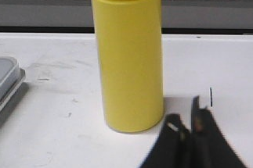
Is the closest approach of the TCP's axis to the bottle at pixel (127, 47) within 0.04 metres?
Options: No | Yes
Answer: No
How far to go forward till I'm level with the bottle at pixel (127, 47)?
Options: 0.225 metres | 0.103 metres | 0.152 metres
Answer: 0.225 metres
